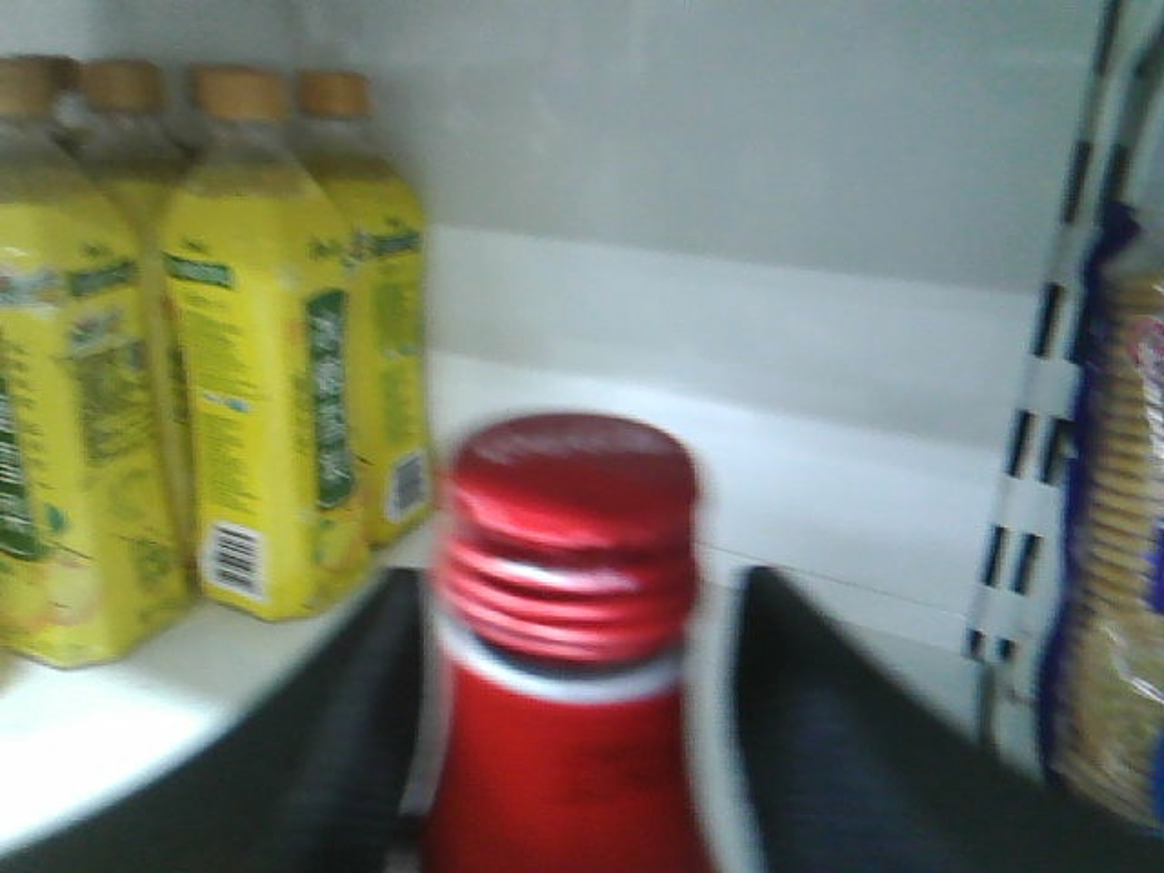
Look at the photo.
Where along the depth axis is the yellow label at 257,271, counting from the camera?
33.3 cm
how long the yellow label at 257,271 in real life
17.3 cm
